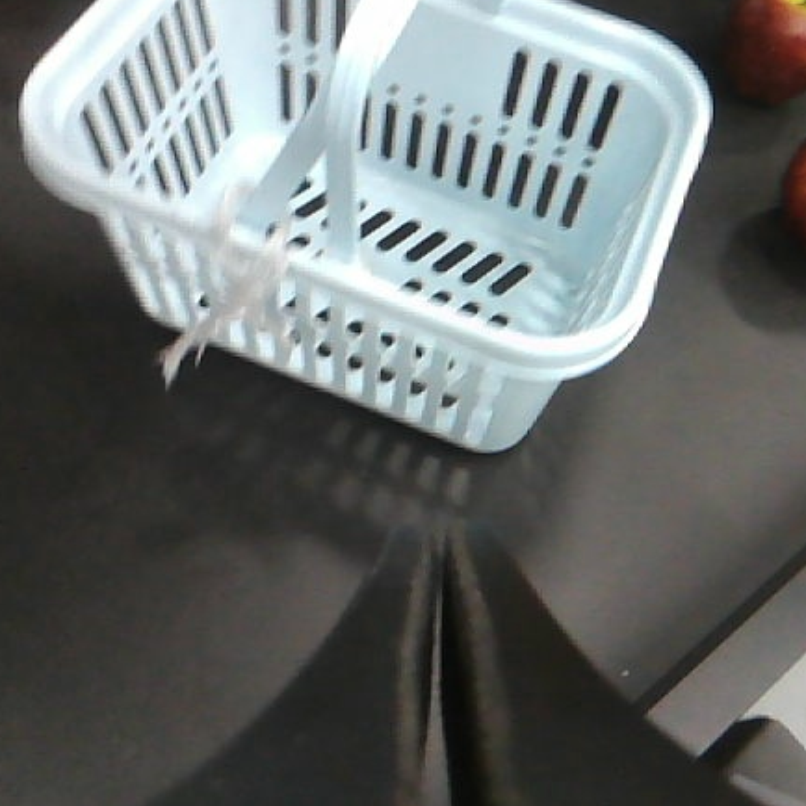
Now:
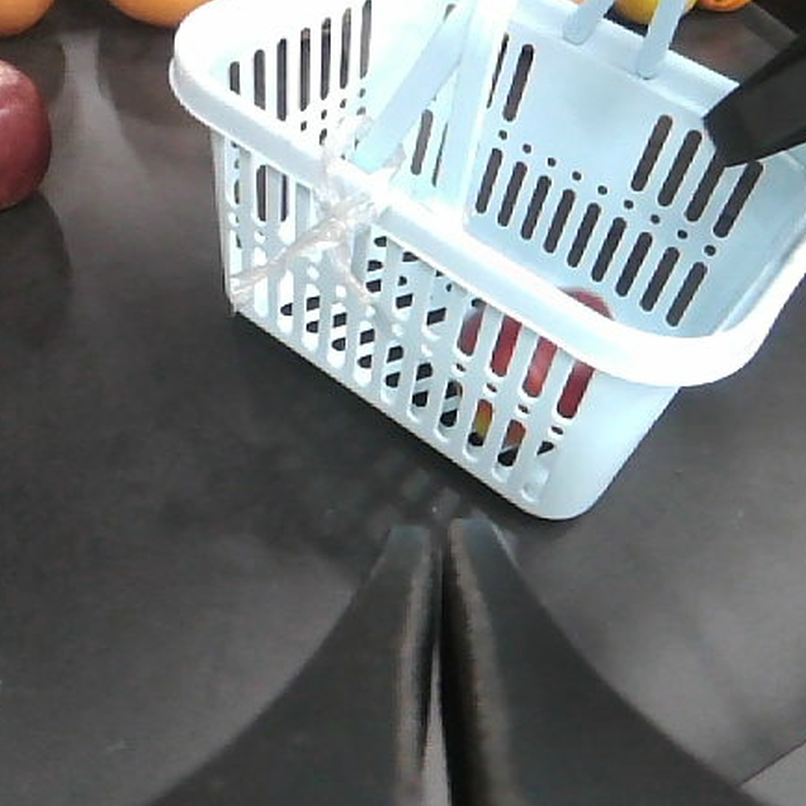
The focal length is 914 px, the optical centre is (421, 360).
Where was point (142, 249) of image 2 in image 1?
[43, 259]
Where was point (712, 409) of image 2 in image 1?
hidden
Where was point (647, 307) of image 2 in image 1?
[540, 215]
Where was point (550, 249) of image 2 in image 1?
[438, 174]
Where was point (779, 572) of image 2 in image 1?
[682, 466]
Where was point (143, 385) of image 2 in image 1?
[78, 406]
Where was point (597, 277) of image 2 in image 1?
[488, 194]
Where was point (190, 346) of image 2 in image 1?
[113, 355]
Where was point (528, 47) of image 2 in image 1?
out of view
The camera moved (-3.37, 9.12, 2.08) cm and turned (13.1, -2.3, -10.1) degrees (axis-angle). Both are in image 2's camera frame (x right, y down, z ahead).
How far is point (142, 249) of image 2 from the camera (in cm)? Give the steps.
Match in image 1: (43, 259)
Lens distortion: small
Corrected for the turn = (43, 259) rotated by (-13.1, 2.3, 10.1) degrees = (92, 407)
Parallax in y = 407 - 249 = 158 px
Pixels from centre = 407 - 360 = 47 px
Depth = (focal length × move down - pixels from centre × move ahead) / parallax = (914 × 9.12 - 47 × 2.08) / 158 = (8335.68 - 97.76) / 158 = 8237.92 / 158 = 52.1 cm
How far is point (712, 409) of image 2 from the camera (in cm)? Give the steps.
Match in image 1: hidden, so can't triangulate
Depth ≈ 51.0 cm
